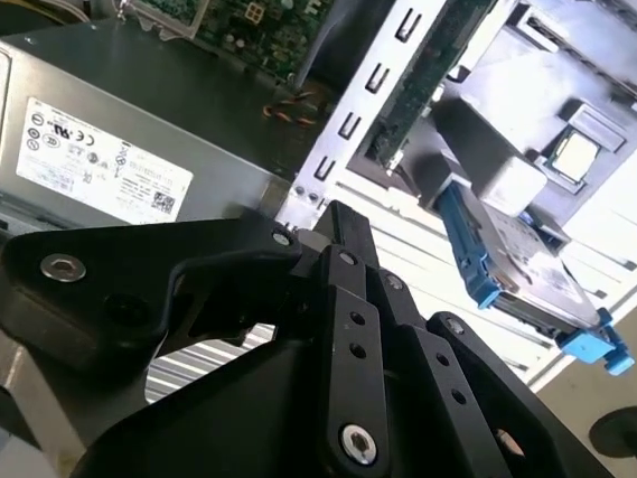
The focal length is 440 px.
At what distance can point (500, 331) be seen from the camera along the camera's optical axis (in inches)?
18.63

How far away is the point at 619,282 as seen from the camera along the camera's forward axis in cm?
43.4

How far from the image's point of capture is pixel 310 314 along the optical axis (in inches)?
3.99

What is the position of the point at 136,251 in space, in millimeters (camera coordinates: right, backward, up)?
(-34, -83, -2)

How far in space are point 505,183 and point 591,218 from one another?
0.756 ft

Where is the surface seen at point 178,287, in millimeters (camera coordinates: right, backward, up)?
(-27, -85, -9)

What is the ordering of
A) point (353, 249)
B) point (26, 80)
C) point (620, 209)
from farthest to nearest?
point (620, 209) > point (26, 80) > point (353, 249)

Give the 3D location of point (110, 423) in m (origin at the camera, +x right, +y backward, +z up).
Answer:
(-0.030, -0.064, -0.027)

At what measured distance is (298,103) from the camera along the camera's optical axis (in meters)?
0.293

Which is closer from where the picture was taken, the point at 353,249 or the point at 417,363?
the point at 417,363

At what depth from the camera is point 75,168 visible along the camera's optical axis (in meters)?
0.217

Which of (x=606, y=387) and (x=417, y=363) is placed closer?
(x=417, y=363)

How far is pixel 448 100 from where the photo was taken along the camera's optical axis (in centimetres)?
33.9

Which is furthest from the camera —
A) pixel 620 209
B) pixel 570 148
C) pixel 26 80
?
pixel 620 209

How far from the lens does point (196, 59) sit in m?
0.296

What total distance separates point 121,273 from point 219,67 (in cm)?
26.7

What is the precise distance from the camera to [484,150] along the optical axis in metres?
0.257

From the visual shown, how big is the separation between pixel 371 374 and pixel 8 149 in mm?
219

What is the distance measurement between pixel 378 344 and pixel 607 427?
221.8 centimetres

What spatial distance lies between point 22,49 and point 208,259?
0.167m

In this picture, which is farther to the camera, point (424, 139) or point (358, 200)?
point (358, 200)

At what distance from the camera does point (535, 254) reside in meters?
0.318

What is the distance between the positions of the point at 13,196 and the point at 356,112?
0.586 feet
